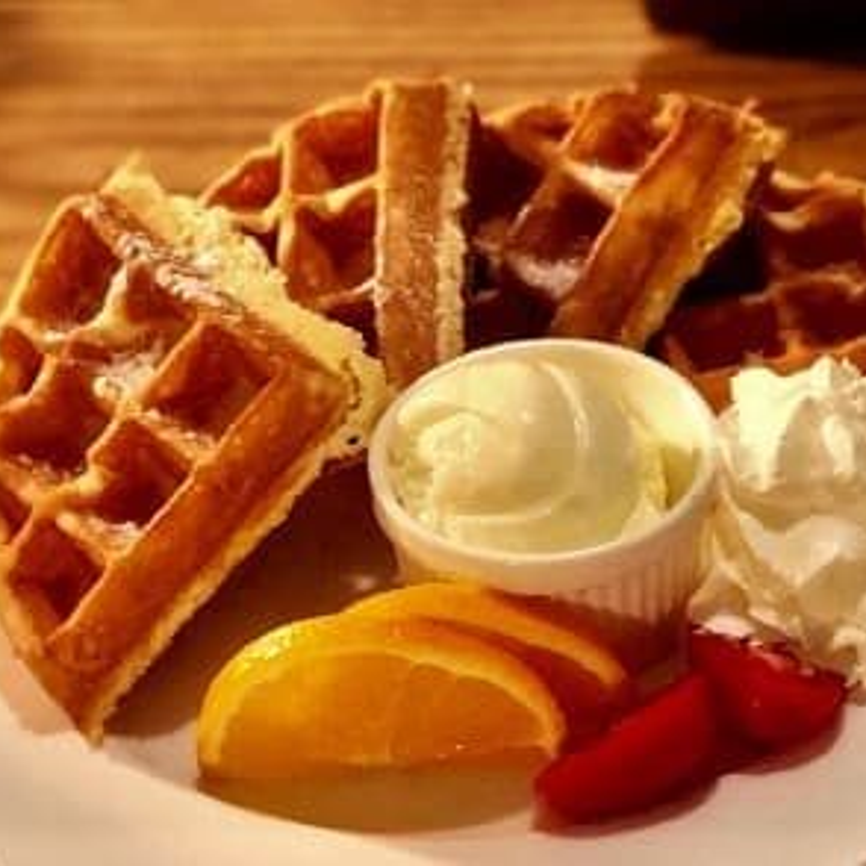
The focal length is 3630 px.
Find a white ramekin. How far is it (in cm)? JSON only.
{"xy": [599, 569], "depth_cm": 71.2}
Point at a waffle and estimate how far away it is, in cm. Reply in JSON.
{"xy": [142, 434], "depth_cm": 73.9}
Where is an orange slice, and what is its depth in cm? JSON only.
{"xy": [372, 702], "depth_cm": 70.0}
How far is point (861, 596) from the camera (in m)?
0.72
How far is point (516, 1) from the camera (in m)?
0.97
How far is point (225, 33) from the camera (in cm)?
95.6
